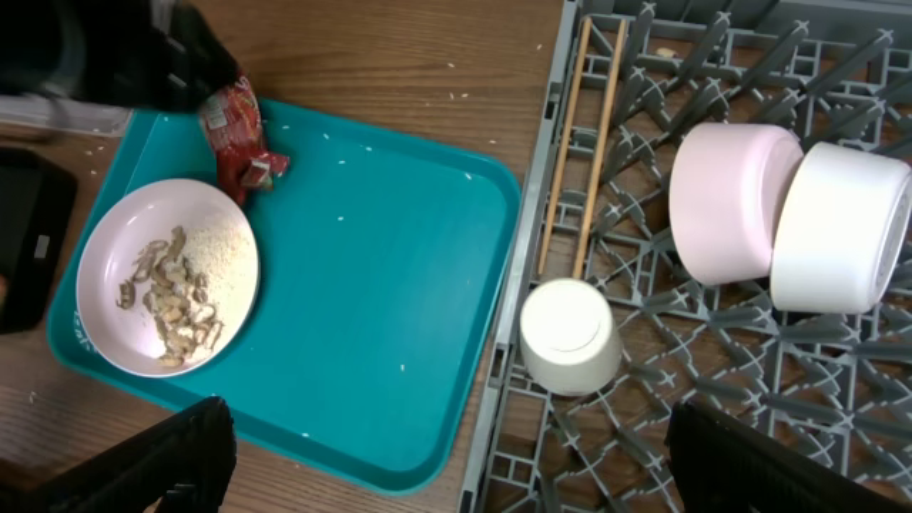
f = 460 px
The red wrapper @ 248,166 appears at a camera distance of 42.9 centimetres.
Between the white bowl @ 175,201 and the grey dish rack @ 805,372, the end-of-arm tool is nearest to the grey dish rack.
To center on the red wrapper @ 248,166, the arm must translate left.
